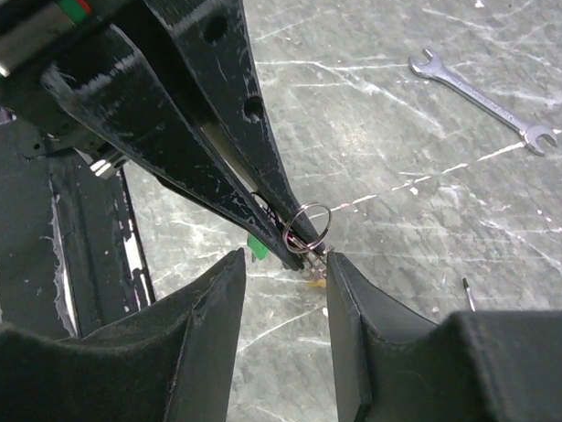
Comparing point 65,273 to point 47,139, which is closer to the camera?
point 65,273

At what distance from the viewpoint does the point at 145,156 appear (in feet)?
0.384

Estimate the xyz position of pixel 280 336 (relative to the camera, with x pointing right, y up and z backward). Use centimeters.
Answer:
(0.0, -10.5, -33.2)

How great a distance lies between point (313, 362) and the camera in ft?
1.067

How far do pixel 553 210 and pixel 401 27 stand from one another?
0.254 m

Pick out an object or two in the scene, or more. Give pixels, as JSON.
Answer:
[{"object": "keyring", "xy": [308, 223]}, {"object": "green key", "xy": [255, 250]}]

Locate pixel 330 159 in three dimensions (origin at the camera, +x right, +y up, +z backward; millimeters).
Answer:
(49, 50, -387)

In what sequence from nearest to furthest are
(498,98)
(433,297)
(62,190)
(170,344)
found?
(170,344) < (433,297) < (62,190) < (498,98)

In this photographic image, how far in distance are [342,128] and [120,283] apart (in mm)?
253

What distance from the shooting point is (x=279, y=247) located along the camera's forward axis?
0.167 metres

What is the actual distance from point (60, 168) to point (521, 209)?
0.439 meters

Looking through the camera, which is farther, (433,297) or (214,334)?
(433,297)

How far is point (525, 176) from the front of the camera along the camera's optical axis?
1.239 ft

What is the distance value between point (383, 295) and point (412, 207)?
28.9 centimetres

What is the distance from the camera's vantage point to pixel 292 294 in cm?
34.4

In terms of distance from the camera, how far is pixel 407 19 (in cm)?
44.4

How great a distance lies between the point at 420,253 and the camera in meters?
0.354

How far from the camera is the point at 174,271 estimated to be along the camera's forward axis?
353 mm
